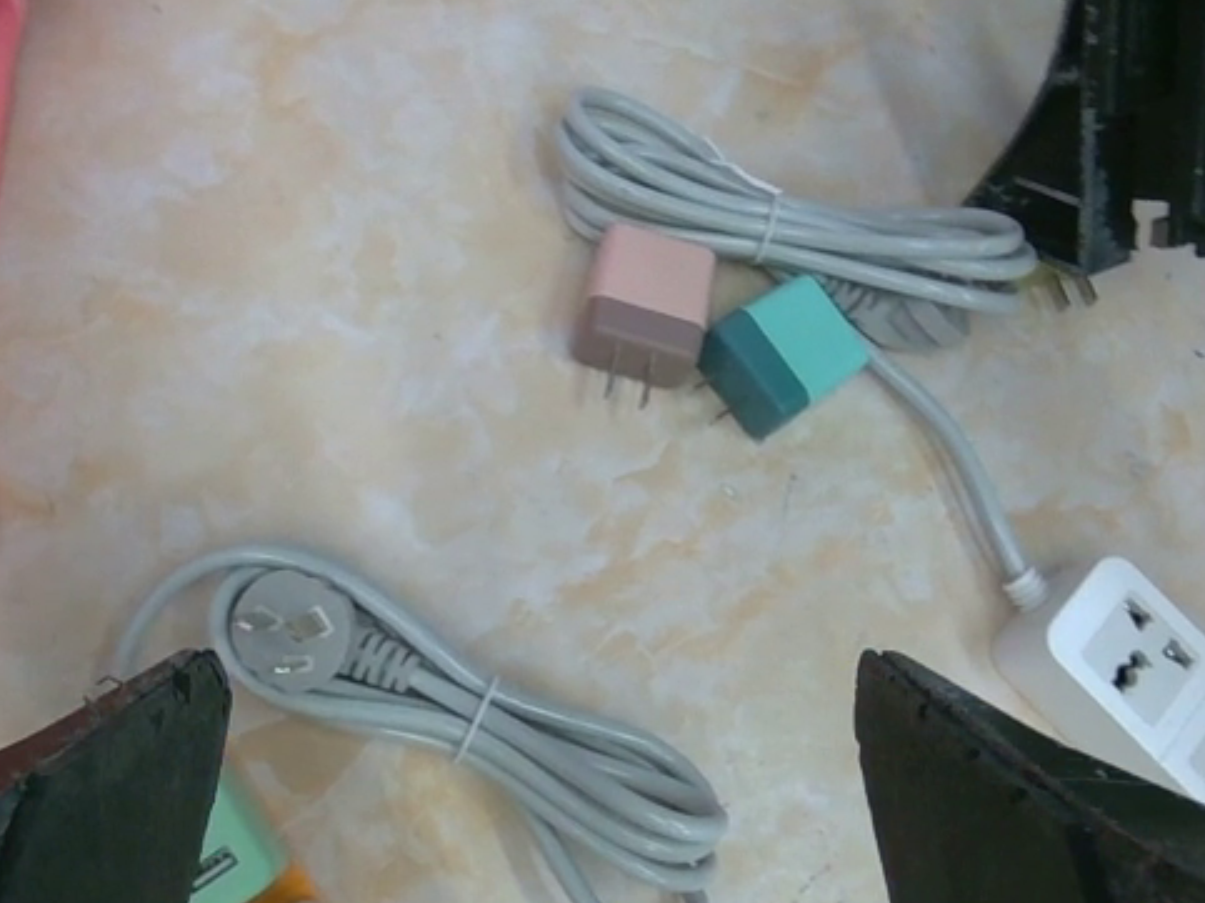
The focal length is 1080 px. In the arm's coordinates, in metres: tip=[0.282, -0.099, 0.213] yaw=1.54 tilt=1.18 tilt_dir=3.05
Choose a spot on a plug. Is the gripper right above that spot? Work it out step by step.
Plug: at (781, 358)
Spot straight below the gripper: (439, 793)
Error right in the picture ≈ 0.110 m
Error up in the picture ≈ 0.143 m
Picture right, in the arm's axes = (cos(yaw), sin(yaw)) = (cos(1.54), sin(1.54)) = (0.031, 1.000)
Picture up, in the arm's axes = (-sin(yaw), cos(yaw)) = (-1.000, 0.031)
Move = error right × picture right + error up × picture up = 0.110 × (0.031, 1.000) + 0.143 × (-1.000, 0.031) = (-0.140, 0.114) m
Target = tip + move = (0.282, -0.099) + (-0.140, 0.114) = (0.142, 0.015) m
Length of the move = √((-0.140)² + 0.114²) = 0.181 m
Lined up (within 0.02 m)? 0.181 ≥ 0.02, so no
